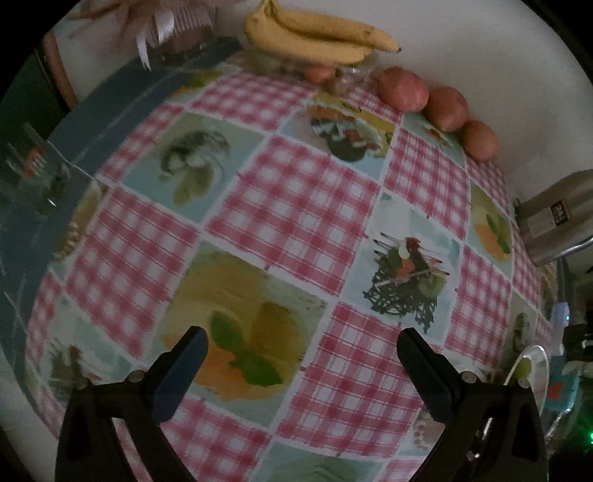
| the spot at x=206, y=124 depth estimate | 202 millimetres |
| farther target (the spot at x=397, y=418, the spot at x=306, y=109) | the spot at x=306, y=109 |
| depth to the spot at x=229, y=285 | 168 millimetres |
